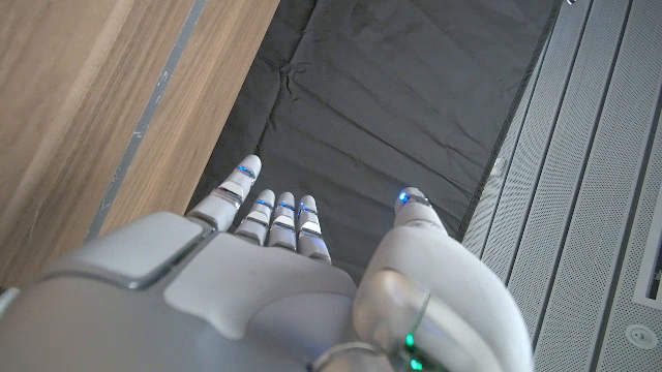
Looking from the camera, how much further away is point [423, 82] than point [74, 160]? 57.7 centimeters
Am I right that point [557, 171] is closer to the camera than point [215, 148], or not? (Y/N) N
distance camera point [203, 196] 54.8 centimeters
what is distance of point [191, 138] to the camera 35.5 centimeters
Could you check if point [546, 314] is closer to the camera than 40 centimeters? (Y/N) N
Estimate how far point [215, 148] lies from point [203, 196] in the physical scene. 11.2 centimeters
